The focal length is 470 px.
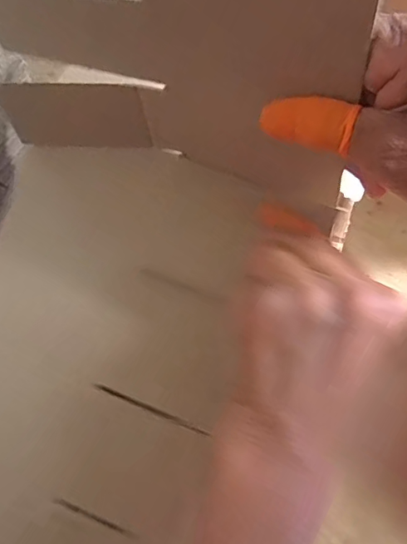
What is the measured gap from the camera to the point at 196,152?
0.279 m

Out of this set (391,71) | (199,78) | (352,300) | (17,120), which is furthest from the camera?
(17,120)

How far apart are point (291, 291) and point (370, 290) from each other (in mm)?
37

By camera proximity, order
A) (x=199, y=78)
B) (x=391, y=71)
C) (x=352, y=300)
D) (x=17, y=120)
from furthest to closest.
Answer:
1. (x=17, y=120)
2. (x=199, y=78)
3. (x=352, y=300)
4. (x=391, y=71)

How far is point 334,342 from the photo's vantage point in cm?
20.5

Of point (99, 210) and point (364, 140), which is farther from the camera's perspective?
point (99, 210)

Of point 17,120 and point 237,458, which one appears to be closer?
point 237,458

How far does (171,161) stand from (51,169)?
0.259 feet

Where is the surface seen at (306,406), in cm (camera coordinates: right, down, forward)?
(4.6, 6.0, 21.0)

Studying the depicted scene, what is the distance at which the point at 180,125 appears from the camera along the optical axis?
0.267m

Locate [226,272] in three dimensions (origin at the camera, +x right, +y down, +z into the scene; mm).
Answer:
(14, 0, 287)

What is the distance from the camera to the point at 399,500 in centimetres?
39.2

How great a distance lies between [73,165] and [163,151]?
0.059m

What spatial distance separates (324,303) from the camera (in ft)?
0.675

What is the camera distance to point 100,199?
0.298 m

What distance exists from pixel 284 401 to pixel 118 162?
6.89 inches

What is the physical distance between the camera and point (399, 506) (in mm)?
391

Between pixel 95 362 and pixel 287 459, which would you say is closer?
pixel 287 459

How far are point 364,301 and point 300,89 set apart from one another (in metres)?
0.101

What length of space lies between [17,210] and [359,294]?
22.3 centimetres

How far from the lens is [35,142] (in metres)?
0.300

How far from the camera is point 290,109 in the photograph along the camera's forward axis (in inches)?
8.28

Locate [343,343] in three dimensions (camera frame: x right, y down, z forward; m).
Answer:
(0.062, 0.031, 0.205)
